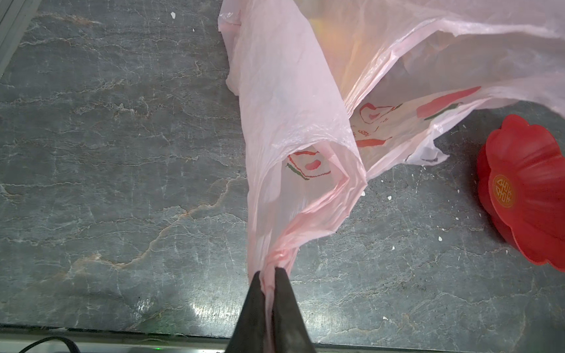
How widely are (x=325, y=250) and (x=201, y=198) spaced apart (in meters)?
0.184

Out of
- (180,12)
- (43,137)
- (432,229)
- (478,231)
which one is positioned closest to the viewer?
(43,137)

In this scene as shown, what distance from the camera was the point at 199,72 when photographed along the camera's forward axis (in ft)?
0.988

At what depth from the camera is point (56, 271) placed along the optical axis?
0.227m

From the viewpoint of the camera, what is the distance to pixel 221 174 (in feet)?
0.962

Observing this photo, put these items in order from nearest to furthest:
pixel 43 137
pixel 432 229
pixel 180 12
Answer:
pixel 43 137, pixel 180 12, pixel 432 229

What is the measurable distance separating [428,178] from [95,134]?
511mm

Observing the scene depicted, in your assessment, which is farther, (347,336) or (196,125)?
(347,336)

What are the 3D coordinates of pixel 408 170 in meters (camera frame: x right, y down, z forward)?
(0.217, -0.012, 0.398)

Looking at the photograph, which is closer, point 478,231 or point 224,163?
point 224,163

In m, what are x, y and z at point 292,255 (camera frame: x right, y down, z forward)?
(0.004, 0.030, 0.096)

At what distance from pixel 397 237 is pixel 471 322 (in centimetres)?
17.7

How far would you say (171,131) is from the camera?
0.916 feet

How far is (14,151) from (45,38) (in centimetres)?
13.5

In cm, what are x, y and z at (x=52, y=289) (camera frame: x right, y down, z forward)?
(-23.7, 10.9, 22.5)

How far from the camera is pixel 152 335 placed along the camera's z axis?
24.9 centimetres

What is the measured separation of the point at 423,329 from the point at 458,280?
0.332 feet

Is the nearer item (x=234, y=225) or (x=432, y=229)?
(x=234, y=225)

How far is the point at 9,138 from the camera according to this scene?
0.224m

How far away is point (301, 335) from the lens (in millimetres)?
65

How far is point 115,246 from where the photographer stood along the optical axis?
246 mm

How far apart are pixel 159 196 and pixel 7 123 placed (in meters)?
0.177

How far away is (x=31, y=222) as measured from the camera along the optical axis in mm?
224
